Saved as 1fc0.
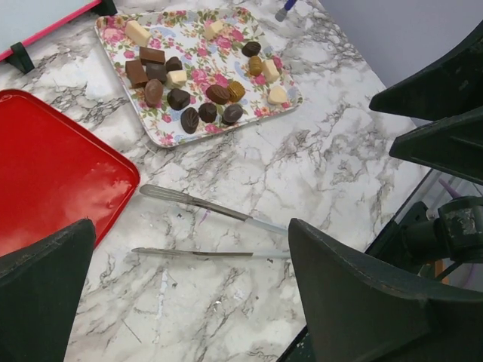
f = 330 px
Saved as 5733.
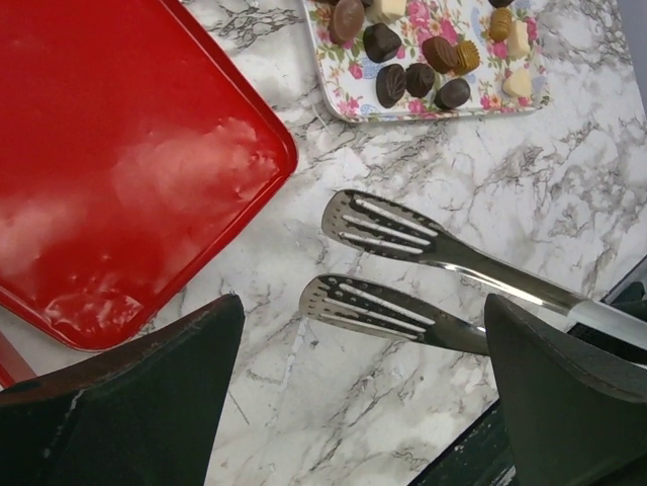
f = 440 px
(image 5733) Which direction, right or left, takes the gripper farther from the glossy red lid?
Right
